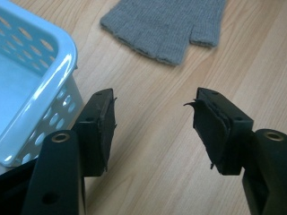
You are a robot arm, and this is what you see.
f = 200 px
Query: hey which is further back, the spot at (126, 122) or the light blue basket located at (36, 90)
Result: The spot at (126, 122)
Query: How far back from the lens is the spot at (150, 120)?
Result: 17.5 centimetres
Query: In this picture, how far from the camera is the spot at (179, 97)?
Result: 18.5 centimetres
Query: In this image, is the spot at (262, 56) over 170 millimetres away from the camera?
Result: Yes
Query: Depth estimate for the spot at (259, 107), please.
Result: 19.0 centimetres
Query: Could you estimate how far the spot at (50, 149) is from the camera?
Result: 6.7 centimetres
